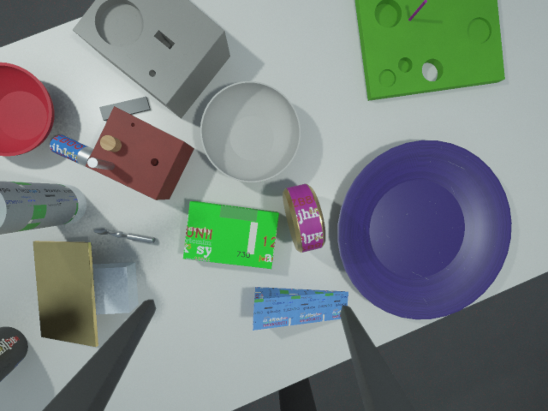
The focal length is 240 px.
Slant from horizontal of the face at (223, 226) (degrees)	0
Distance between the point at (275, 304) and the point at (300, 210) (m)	0.142
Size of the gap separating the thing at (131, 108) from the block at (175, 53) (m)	0.006
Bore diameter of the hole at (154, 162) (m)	0.010
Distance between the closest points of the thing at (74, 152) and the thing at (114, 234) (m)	0.082
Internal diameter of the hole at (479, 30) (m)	0.037
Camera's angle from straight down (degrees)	4
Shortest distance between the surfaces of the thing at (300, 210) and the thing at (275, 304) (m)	0.067
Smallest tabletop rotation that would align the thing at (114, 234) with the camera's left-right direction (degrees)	11
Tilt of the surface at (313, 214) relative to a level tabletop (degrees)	9
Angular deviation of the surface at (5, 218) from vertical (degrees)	0
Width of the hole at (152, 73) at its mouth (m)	0.008
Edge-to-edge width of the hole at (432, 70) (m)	0.032
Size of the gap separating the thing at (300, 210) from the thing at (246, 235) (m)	0.010
